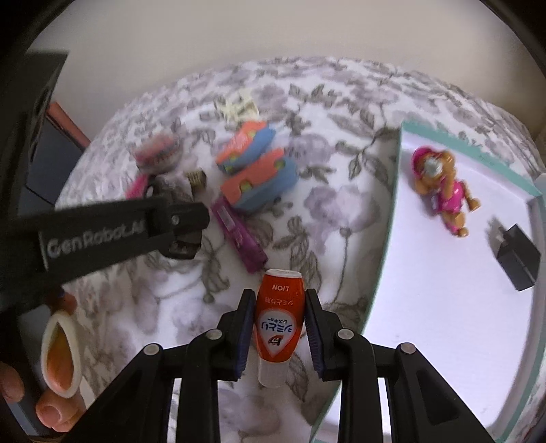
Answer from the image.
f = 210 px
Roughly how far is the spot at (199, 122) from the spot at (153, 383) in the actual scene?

approximately 33.7 cm

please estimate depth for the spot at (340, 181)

approximately 18.3 cm

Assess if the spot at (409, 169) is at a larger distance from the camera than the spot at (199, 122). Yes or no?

no

